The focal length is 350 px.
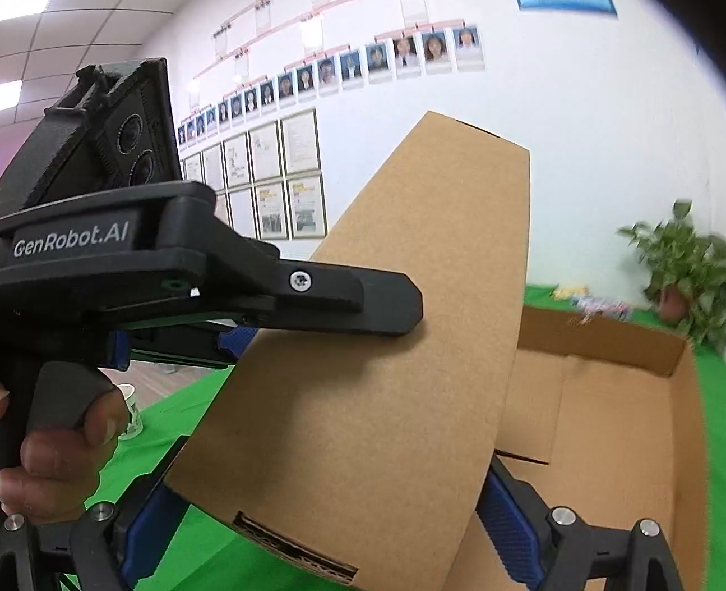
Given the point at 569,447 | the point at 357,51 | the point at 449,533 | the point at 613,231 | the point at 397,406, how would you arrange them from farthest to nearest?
the point at 357,51, the point at 613,231, the point at 569,447, the point at 397,406, the point at 449,533

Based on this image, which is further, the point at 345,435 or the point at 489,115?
the point at 489,115

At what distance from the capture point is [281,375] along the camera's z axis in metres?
0.100

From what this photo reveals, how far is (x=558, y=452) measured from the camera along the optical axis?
0.284 metres

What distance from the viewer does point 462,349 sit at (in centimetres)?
10.8

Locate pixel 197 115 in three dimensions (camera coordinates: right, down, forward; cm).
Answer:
(-126.4, -149.0, 224.2)

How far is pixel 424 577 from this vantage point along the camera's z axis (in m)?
0.067

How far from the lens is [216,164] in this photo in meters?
2.258

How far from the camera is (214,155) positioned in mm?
2240

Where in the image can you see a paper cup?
(134, 414)

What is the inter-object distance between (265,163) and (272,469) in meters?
2.210

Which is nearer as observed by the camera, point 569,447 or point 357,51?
point 569,447

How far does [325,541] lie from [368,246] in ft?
0.337

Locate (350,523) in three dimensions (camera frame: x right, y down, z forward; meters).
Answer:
(-0.002, 0.059, 0.075)

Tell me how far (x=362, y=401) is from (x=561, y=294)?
1419 millimetres

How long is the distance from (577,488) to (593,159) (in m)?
1.262

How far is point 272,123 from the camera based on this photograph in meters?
1.895

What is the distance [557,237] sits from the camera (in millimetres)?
1206
